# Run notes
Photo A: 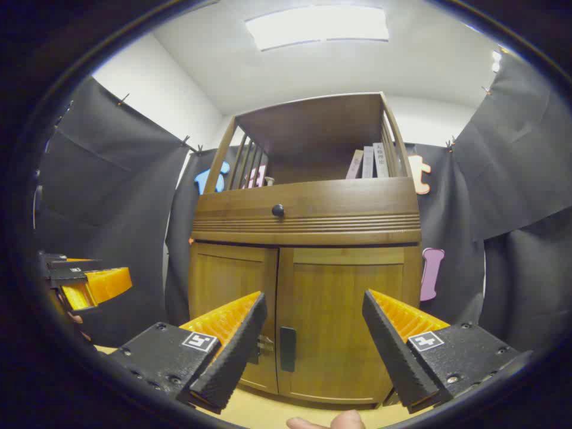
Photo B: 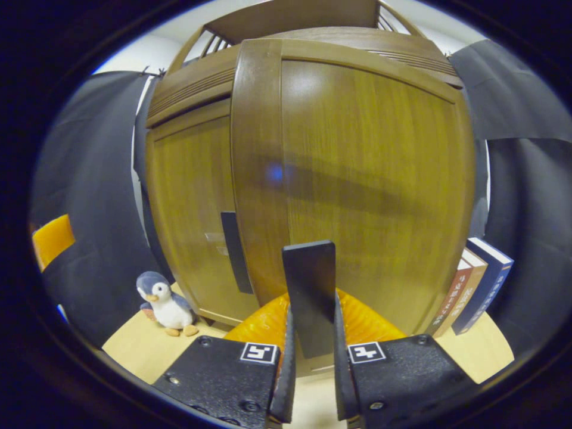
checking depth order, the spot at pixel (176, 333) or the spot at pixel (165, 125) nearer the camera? the spot at pixel (165, 125)
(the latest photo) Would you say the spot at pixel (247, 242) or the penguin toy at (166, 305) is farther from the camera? the penguin toy at (166, 305)
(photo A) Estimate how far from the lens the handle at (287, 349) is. approximately 29.0 cm
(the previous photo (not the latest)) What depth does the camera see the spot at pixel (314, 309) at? approximately 31.3 cm
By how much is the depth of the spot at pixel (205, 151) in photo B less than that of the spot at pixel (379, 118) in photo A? 34.8 cm
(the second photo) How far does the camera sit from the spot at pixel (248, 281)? approximately 26.5 cm
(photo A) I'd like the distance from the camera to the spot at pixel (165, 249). approximately 99.2 cm
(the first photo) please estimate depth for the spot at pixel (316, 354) approximately 27.7 cm
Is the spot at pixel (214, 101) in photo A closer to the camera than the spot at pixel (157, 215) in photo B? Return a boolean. false
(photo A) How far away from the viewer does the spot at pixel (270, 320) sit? approximately 33.7 cm
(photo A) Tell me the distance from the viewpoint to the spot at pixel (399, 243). approximately 29.3 cm
